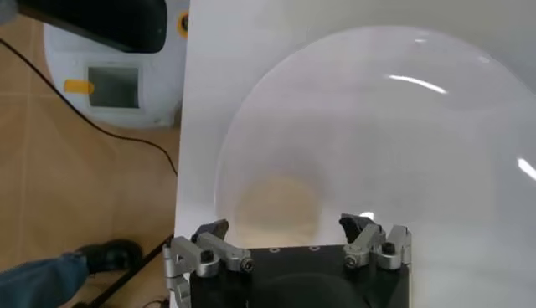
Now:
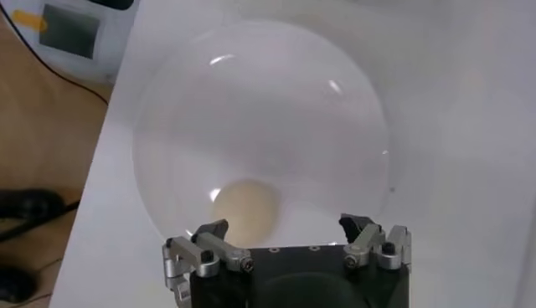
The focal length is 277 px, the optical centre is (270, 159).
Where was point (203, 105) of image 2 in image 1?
[287, 155]
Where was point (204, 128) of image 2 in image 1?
[295, 182]
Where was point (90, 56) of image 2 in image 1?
[136, 105]
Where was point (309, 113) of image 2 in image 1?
[425, 134]
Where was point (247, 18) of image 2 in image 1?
[316, 33]
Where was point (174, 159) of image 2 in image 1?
[267, 227]
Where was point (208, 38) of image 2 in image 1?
[280, 73]
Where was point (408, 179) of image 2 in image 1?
out of view
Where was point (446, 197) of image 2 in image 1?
out of view
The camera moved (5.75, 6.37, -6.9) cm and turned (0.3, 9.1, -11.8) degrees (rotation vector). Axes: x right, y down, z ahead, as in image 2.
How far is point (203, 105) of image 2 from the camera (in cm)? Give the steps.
Same point in image 1: (287, 155)
Lens distortion: small
With the camera's turn undone = (287, 155) rotated by (-0.3, -9.1, 11.8) degrees = (244, 155)
Parallax in y = 155 - 105 = 50 px
Pixels from centre = 155 - 159 = -4 px
Depth = (focal length * move down - pixels from centre * move ahead) / parallax = (277 * 6.37 - (-4) * (-6.9)) / 50 = (1764.49 - 27.6) / 50 = 1736.89 / 50 = 34.7 cm
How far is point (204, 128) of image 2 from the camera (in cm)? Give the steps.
Same point in image 1: (295, 182)
Lens distortion: small
With the camera's turn undone = (295, 182) rotated by (-0.3, -9.1, 11.8) degrees = (246, 184)
Parallax in y = 184 - 128 = 56 px
Pixels from centre = 184 - 159 = 25 px
Depth = (focal length * move down - pixels from centre * move ahead) / parallax = (277 * 6.37 - 25 * (-6.9)) / 56 = (1764.49 - (-172.5)) / 56 = 1936.99 / 56 = 34.6 cm
